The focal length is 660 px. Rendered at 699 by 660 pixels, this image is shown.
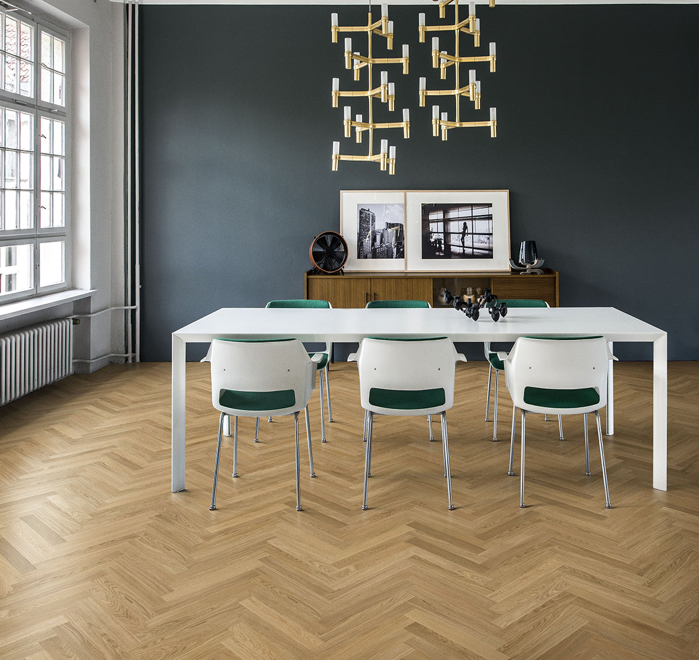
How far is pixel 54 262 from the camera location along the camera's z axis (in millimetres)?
6391

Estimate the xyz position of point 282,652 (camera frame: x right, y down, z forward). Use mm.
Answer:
(-225, 1077, 2221)

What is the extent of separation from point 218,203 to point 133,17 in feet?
6.79

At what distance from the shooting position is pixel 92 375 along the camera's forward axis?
260 inches

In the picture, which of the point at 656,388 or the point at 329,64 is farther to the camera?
the point at 329,64

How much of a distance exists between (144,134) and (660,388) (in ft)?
18.8

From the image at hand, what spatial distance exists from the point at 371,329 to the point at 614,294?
4429 millimetres

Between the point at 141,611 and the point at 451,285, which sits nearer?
the point at 141,611

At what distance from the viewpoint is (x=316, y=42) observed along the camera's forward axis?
7.03 m

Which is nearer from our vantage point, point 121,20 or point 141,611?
point 141,611

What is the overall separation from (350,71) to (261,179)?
1506 mm

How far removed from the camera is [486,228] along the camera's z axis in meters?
7.16

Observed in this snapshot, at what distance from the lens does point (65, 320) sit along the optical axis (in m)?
6.23

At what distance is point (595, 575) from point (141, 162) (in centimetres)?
612

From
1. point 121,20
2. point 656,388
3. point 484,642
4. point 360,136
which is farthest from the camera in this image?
point 121,20

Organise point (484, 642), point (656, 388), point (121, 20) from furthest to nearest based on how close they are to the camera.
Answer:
point (121, 20) > point (656, 388) > point (484, 642)

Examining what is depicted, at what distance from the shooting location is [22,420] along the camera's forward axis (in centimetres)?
502

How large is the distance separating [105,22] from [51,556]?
5779 millimetres

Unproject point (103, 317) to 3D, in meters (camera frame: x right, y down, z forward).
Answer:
(-2.57, -0.13, 6.96)

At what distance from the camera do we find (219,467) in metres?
3.93

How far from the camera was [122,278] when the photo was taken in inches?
279

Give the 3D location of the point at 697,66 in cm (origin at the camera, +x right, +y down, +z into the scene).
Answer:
(367, -277, 700)

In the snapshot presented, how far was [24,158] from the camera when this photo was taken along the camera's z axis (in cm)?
578
